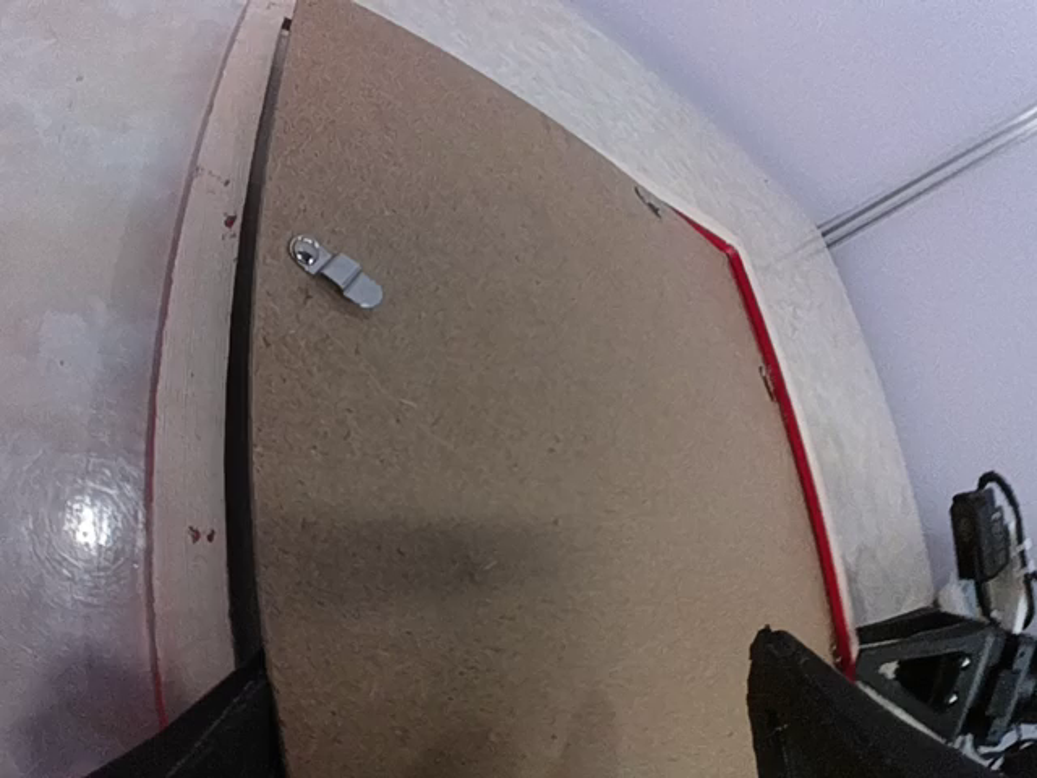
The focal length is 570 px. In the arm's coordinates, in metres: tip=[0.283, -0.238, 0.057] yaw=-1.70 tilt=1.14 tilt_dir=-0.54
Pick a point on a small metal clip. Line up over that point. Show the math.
Small metal clip: at (308, 252)
Going straight down, the gripper lands at: (445, 675)
Offset right in the picture ≈ -0.045 m
Offset up in the picture ≈ 0.093 m
Picture right, in the arm's axes = (cos(yaw), sin(yaw)) = (cos(-1.70), sin(-1.70)) = (-0.129, -0.992)
Picture up, in the arm's axes = (-sin(yaw), cos(yaw)) = (0.992, -0.129)
Move = offset right × picture right + offset up × picture up = -0.045 × (-0.129, -0.992) + 0.093 × (0.992, -0.129) = (0.098, 0.033) m
Goal = tip + move = (0.283, -0.238) + (0.098, 0.033) = (0.381, -0.205) m
Distance to move = √(0.098² + 0.033²) = 0.103 m
Lined up already (within 0.02 m)? 0.103 ≥ 0.02, so no
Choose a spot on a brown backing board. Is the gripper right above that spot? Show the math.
Brown backing board: at (535, 527)
Going straight down, the gripper lands at: (445, 675)
Offset right in the picture ≈ 0.028 m
Offset up in the picture ≈ 0.039 m
Picture right, in the arm's axes = (cos(yaw), sin(yaw)) = (cos(-1.70), sin(-1.70)) = (-0.129, -0.992)
Picture up, in the arm's axes = (-sin(yaw), cos(yaw)) = (0.992, -0.129)
Move = offset right × picture right + offset up × picture up = 0.028 × (-0.129, -0.992) + 0.039 × (0.992, -0.129) = (0.035, -0.033) m
Goal = tip + move = (0.283, -0.238) + (0.035, -0.033) = (0.318, -0.271) m
Distance to move = √(0.035² + (-0.033)²) = 0.048 m
Lined up (within 0.02 m)? 0.048 ≥ 0.02, so no
